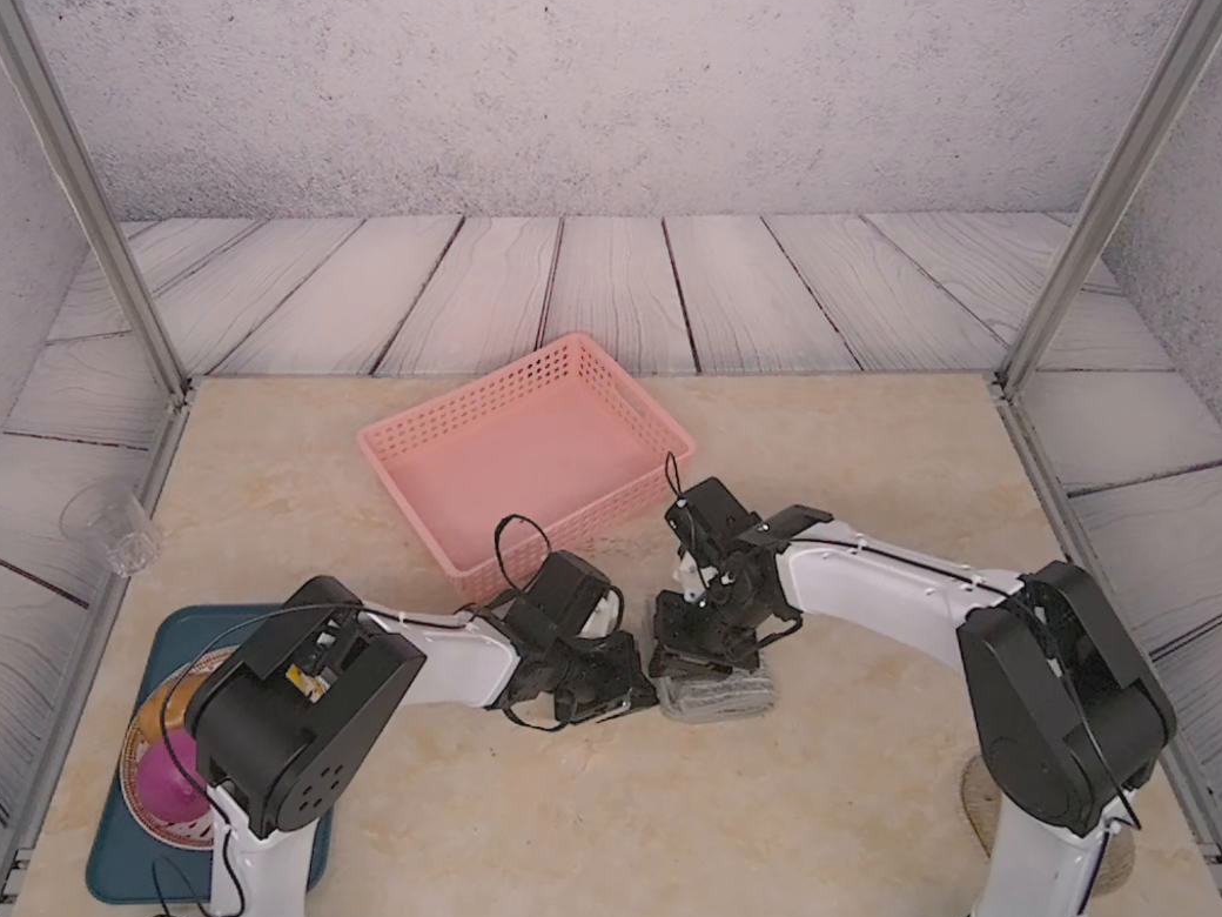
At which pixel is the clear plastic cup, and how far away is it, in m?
(108, 519), 1.047 m
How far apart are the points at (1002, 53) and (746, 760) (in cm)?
77.8
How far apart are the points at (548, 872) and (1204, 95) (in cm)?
101.7
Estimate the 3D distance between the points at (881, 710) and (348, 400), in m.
0.768
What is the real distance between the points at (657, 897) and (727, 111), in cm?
80.3
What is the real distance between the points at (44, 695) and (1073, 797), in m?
0.967
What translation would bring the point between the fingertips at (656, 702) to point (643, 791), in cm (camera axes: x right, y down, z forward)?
-1.9, 7.2, -5.2
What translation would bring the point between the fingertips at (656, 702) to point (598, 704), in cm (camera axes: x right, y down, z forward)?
-6.4, -2.0, -7.6
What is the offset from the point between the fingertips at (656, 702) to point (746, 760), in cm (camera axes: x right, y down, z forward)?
8.7, 4.9, -3.1
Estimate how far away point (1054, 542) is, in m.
1.065
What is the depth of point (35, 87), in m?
0.924
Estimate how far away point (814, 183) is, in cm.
104.8
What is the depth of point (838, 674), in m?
0.951
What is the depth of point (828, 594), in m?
0.645
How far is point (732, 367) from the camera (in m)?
1.263
